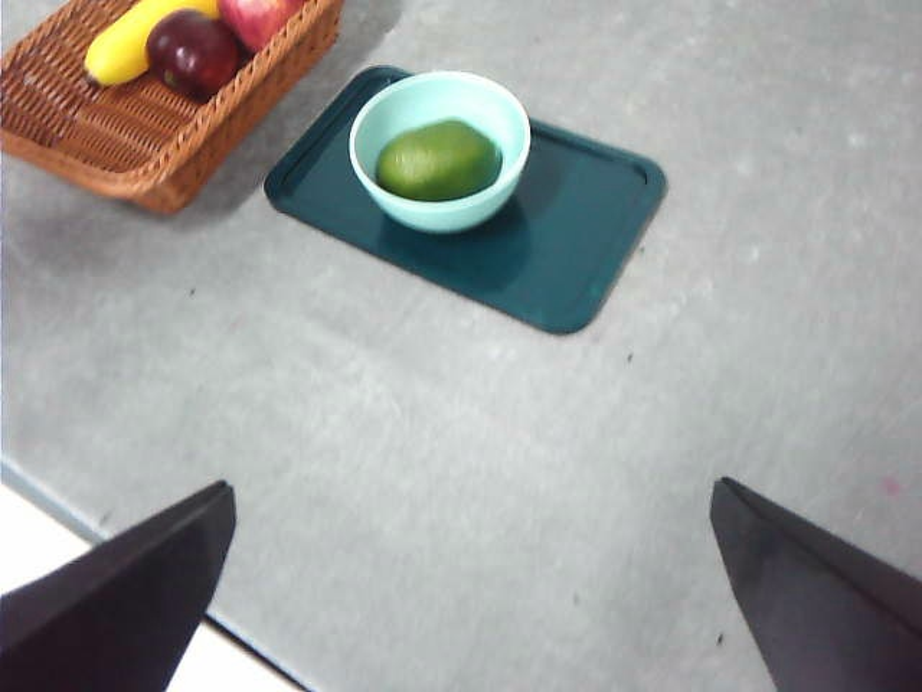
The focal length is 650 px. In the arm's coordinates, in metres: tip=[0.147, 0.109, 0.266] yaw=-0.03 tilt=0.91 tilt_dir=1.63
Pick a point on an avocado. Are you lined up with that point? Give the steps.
Avocado: at (440, 160)
Where the gripper would land if lowered straight down: (526, 647)
Error right in the image ≈ -0.043 m
Error up in the image ≈ 0.284 m
Image right, in the arm's axes = (cos(yaw), sin(yaw)) = (cos(-0.03), sin(-0.03)) = (1.000, -0.030)
Image up, in the arm's axes = (-sin(yaw), cos(yaw)) = (0.030, 1.000)
Move = error right × image right + error up × image up = -0.043 × (1.000, -0.030) + 0.284 × (0.030, 1.000) = (-0.034, 0.285) m
New position = tip + move = (0.147, 0.109) + (-0.034, 0.285) = (0.113, 0.394) m
Distance to move = √((-0.034)² + 0.285²) = 0.287 m
Lined up (within 0.02 m)? 0.287 ≥ 0.02, so no
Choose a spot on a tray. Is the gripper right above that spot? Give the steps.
Tray: at (591, 232)
Where the gripper would land if lowered straight down: (526, 647)
Error right in the image ≈ 0.056 m
Error up in the image ≈ 0.266 m
Image right, in the arm's axes = (cos(yaw), sin(yaw)) = (cos(-0.03), sin(-0.03)) = (1.000, -0.030)
Image up, in the arm's axes = (-sin(yaw), cos(yaw)) = (0.030, 1.000)
Move = error right × image right + error up × image up = 0.056 × (1.000, -0.030) + 0.266 × (0.030, 1.000) = (0.064, 0.264) m
New position = tip + move = (0.147, 0.109) + (0.064, 0.264) = (0.211, 0.373) m
Distance to move = √(0.064² + 0.264²) = 0.272 m
Lined up (within 0.02 m)? 0.272 ≥ 0.02, so no
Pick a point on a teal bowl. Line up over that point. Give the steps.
Teal bowl: at (434, 101)
Where the gripper would land if lowered straight down: (526, 647)
Error right in the image ≈ -0.049 m
Error up in the image ≈ 0.349 m
Image right, in the arm's axes = (cos(yaw), sin(yaw)) = (cos(-0.03), sin(-0.03)) = (1.000, -0.030)
Image up, in the arm's axes = (-sin(yaw), cos(yaw)) = (0.030, 1.000)
Move = error right × image right + error up × image up = -0.049 × (1.000, -0.030) + 0.349 × (0.030, 1.000) = (-0.039, 0.350) m
New position = tip + move = (0.147, 0.109) + (-0.039, 0.350) = (0.108, 0.459) m
Distance to move = √((-0.039)² + 0.350²) = 0.352 m
Lined up to begin with (within 0.02 m)? 0.352 ≥ 0.02, so no
